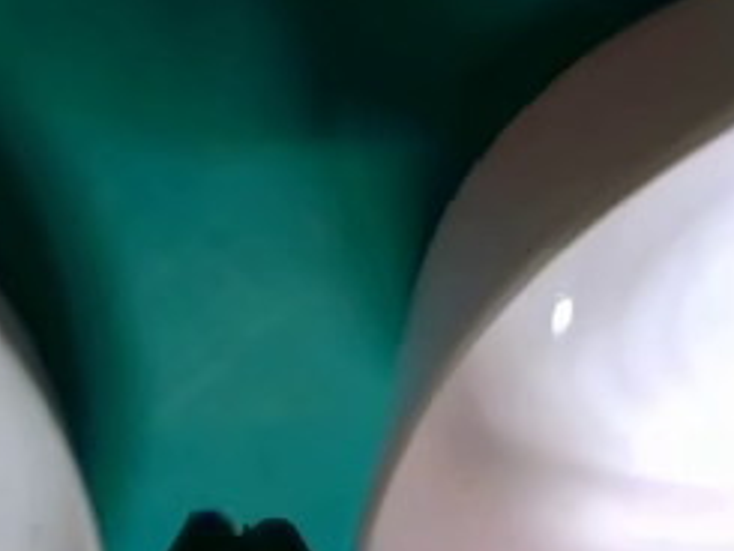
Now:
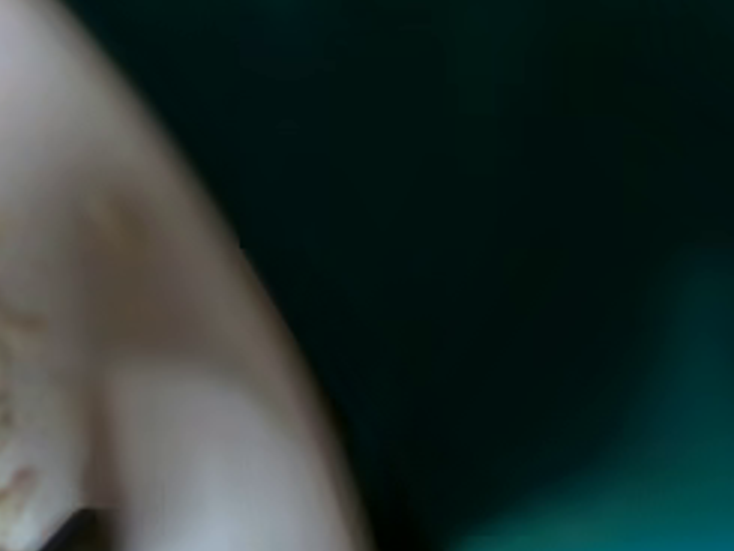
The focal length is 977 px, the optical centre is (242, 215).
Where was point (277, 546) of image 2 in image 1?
[30, 410]
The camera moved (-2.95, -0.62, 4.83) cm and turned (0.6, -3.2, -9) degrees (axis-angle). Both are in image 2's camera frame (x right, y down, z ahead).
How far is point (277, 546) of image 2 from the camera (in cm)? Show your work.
Same point in image 1: (30, 410)
Lens distortion: small
Without the rotation = (30, 410) rotated by (-0.6, 3.2, 9) degrees = (58, 387)
Shift in x = 58 - 277 = -219 px
Pixels from centre = 58 - 242 = -184 px
Depth = (focal length × move right - pixels from centre × move ahead) / shift = (977 × (-2.95) - (-184) × 4.83) / (-219) = (-2882.15 - (-888.72)) / (-219) = -1993.43 / (-219) = 9.1 cm
